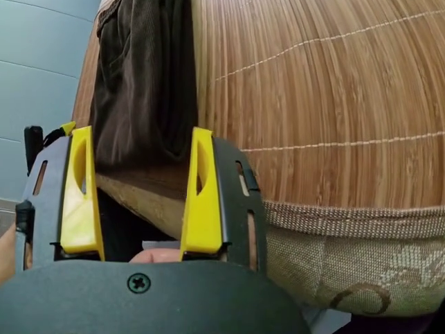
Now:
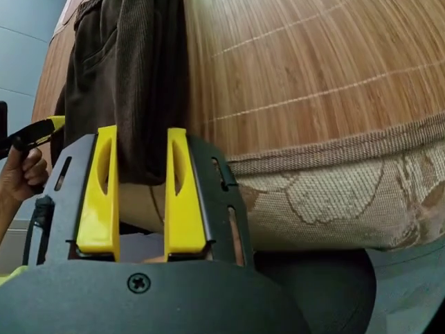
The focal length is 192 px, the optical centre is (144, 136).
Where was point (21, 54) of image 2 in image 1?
[64, 34]
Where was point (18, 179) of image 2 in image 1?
hidden
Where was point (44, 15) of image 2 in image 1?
out of view
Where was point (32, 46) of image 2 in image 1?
[75, 26]
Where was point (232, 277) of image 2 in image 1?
on the gripper
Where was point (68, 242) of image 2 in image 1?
on the gripper
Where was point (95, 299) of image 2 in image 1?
on the gripper
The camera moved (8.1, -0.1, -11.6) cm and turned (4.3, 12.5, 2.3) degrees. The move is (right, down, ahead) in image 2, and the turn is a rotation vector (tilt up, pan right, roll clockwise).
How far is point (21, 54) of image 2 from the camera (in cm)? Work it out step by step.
Match in image 1: (64, 34)
Lens distortion: too large to triangulate
Depth ≈ 135.9 cm
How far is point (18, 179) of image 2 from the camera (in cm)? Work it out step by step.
Match in image 1: hidden, so can't triangulate
Depth ≈ 29.8 cm
